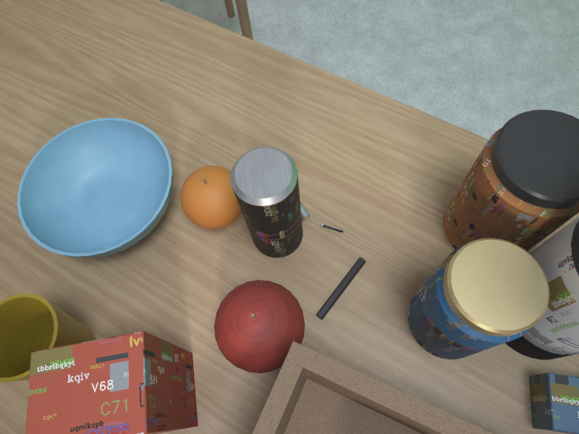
Input: What's the camera depth reading for the jar near 478,299 in mm?
Output: roughly 290 mm
Input: What's the camera depth reading for the cup near 33,333 in mm?
Output: roughly 405 mm
Input: What's the camera depth reading for the spot at 514,70 in mm?
Output: roughly 1442 mm
Input: What's the camera depth reading for the can near 269,200 in mm?
Output: roughly 333 mm
Input: What's the camera depth reading for the spot at 425,6 in mm?
Output: roughly 1578 mm
Input: What's the camera depth reading for the spot at 142,220 in mm?
Output: roughly 475 mm
